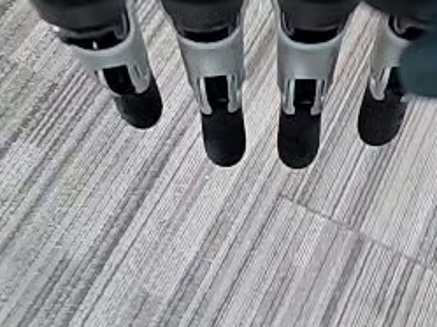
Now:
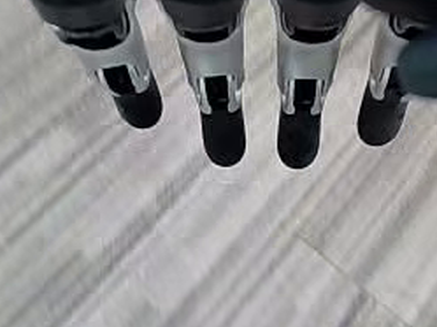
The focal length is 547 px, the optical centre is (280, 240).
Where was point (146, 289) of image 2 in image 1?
[142, 280]
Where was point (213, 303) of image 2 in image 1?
[209, 277]
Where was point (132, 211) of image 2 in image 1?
[109, 205]
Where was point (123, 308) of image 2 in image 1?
[121, 301]
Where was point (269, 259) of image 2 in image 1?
[256, 223]
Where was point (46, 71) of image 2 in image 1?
out of view
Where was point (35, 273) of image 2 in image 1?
[27, 285]
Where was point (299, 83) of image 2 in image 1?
on the gripper
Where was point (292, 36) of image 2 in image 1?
on the gripper
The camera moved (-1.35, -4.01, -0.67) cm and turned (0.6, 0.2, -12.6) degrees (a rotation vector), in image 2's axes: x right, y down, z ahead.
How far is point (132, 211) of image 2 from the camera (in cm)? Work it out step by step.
In image 1: (109, 205)
Lens distortion: small
Corrected for the turn = (109, 205) rotated by (-0.6, -0.2, 12.6) degrees = (118, 174)
Parallax in y = 174 − 211 = -37 px
Pixels from centre = 174 − 240 = -66 px
Depth = (focal length × move down − pixels from centre × move ahead) ÷ parallax = (547 × (-4.01) − (-66) × (-0.67)) ÷ (-37) = (-2193.47 − 44.22) ÷ (-37) = -2237.69 ÷ (-37) = 60.5 cm
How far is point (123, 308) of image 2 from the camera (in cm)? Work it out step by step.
In image 1: (121, 301)
Lens distortion: small
Corrected for the turn = (121, 301) rotated by (-0.6, -0.2, 12.6) degrees = (109, 270)
Parallax in y = 270 − 308 = -38 px
Pixels from centre = 270 − 240 = 30 px
Depth = (focal length × move down − pixels from centre × move ahead) ÷ parallax = (547 × (-4.01) − 30 × (-0.67)) ÷ (-38) = (-2193.47 − (-20.1)) ÷ (-38) = -2173.37 ÷ (-38) = 57.2 cm
